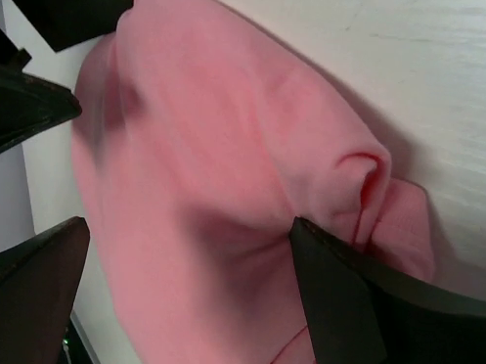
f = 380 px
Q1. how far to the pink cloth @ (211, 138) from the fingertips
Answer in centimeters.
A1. 4.2

